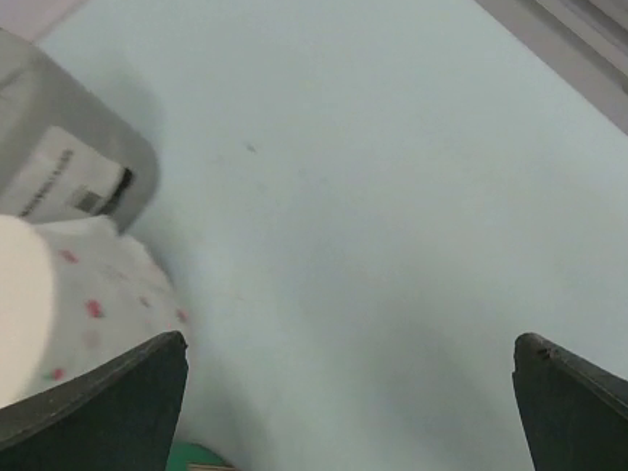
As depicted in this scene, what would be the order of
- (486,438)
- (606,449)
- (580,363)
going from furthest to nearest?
(486,438), (580,363), (606,449)

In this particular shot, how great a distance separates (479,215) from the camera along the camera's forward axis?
0.309 m

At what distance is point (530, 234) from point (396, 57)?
0.480ft

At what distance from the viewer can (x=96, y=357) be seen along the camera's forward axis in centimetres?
26.6

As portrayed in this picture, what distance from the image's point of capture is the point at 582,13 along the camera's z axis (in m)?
0.327

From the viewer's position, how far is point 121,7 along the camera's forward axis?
1.580 feet

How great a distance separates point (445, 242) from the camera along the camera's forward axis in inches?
12.20

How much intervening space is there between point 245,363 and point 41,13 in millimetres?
382

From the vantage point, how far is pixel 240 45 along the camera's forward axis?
41.9cm

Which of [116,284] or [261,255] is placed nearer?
[116,284]

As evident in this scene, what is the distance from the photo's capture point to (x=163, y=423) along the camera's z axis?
13.1 cm

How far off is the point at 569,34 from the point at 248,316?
0.819 feet

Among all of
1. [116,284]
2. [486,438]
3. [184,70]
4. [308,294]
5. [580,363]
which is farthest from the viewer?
[184,70]

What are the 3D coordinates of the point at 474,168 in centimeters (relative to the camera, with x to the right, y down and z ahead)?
(9.1, -3.8, 31.9)

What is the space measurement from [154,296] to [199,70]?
0.182 metres

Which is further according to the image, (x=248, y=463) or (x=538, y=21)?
(x=538, y=21)

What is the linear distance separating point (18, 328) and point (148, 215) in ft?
0.513

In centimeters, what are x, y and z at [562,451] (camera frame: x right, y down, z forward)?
(5.0, 4.4, 10.9)

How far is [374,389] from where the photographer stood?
0.295m

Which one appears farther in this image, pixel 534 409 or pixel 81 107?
pixel 81 107

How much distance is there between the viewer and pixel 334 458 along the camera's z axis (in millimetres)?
289

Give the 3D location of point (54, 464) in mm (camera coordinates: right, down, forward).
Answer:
(-39, 35, 85)

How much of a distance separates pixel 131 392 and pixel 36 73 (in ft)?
0.856
